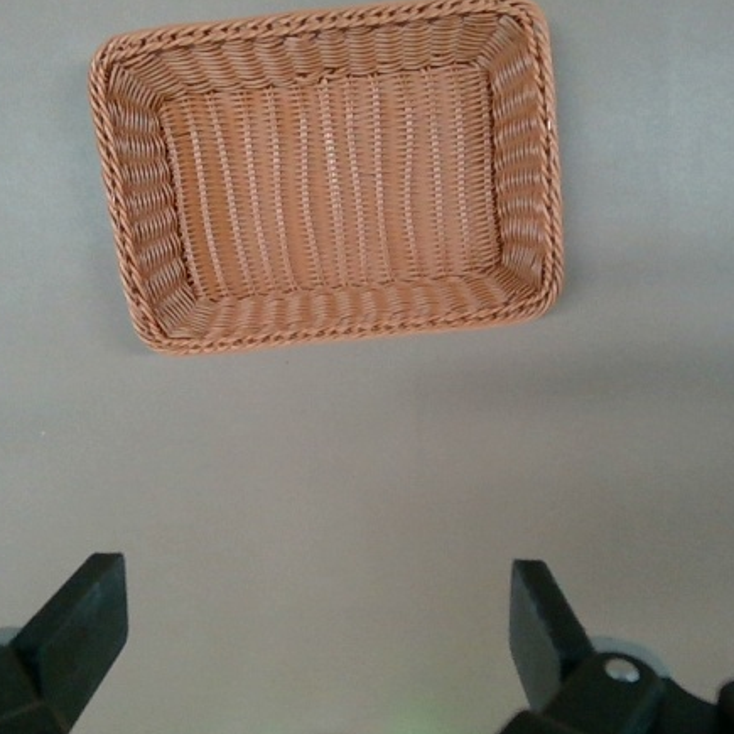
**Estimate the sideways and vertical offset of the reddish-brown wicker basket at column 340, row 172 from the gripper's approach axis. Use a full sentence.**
The in-plane displacement from the gripper axis to the reddish-brown wicker basket at column 340, row 172 amounts to 0.8 centimeters to the left and 17.5 centimeters up.

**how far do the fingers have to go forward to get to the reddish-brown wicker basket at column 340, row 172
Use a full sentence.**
Depth-wise, along the approach, the reddish-brown wicker basket at column 340, row 172 lies in front of the fingers by 40.4 centimeters.

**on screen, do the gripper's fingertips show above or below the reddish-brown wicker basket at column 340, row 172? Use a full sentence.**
The gripper's fingertips appear below the reddish-brown wicker basket at column 340, row 172 in the photo.

